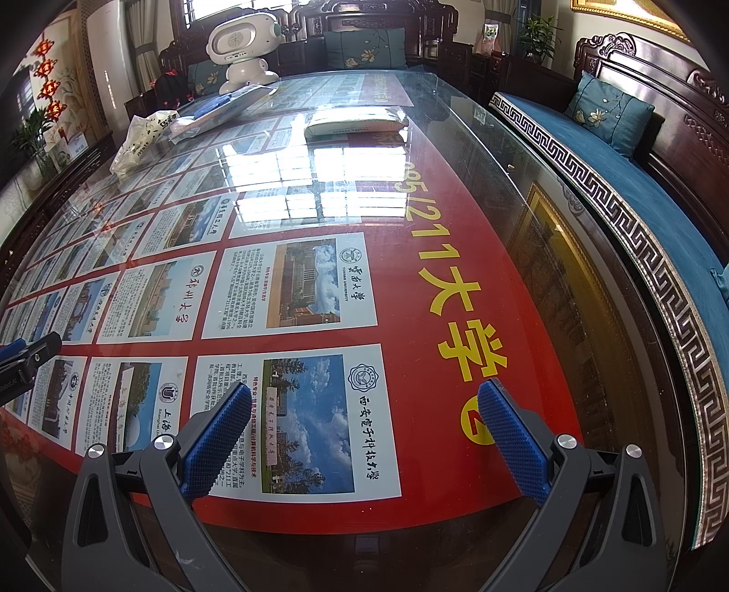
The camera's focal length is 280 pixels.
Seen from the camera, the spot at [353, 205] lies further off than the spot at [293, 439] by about 3.6 inches.
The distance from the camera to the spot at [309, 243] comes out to 6.9 inches.
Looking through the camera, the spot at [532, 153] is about 11.1 inches away.
